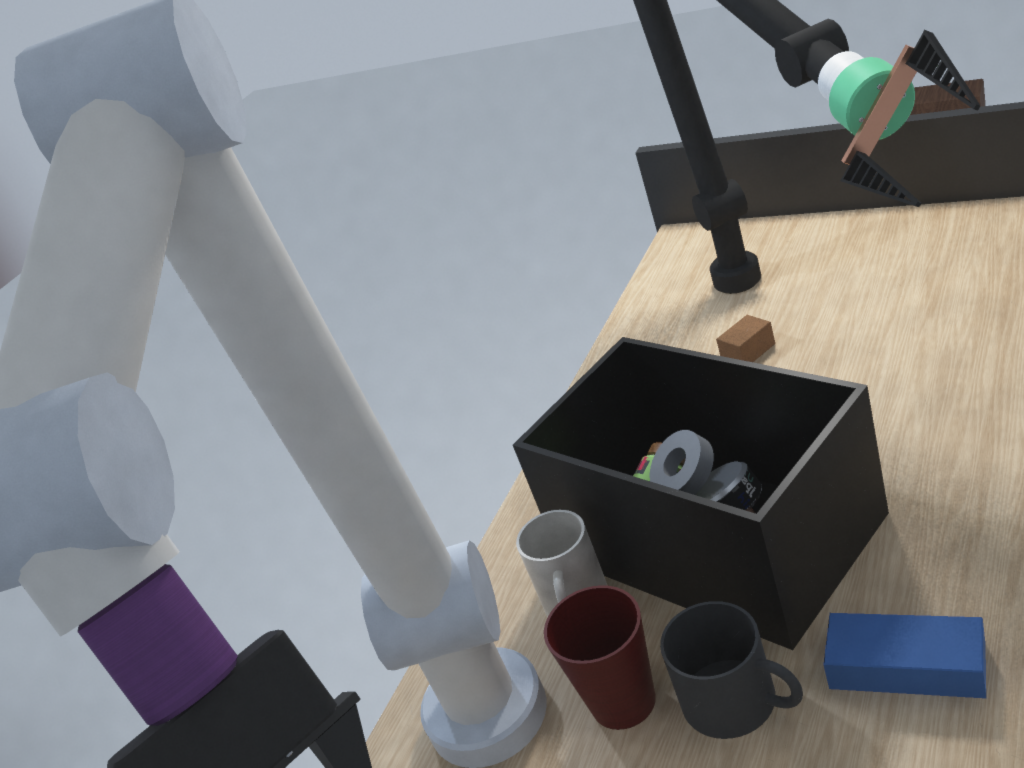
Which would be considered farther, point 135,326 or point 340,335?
point 340,335

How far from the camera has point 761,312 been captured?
4.894 feet

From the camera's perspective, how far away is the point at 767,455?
1.183 meters

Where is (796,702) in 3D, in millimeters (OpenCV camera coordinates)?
(247, 276, 936)

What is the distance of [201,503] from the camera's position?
3285mm

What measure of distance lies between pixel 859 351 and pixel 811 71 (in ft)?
1.271

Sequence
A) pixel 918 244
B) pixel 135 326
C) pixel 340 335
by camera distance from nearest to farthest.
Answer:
pixel 135 326
pixel 918 244
pixel 340 335

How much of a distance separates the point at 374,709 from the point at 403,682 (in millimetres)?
1324

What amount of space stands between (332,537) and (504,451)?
0.527 meters

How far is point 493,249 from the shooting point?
4053 mm

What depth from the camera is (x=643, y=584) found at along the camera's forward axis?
113.4cm

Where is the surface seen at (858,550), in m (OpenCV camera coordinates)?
(0.349, 0.168, 1.087)

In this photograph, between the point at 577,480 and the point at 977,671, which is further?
the point at 577,480

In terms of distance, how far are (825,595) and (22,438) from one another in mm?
778

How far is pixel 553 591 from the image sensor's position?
109.4cm

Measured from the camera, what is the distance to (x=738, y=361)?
3.698ft

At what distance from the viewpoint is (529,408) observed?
3140mm

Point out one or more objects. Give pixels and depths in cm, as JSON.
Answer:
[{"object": "block", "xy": [906, 654], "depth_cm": 93.7}, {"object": "mug", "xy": [564, 567], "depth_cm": 107.4}]
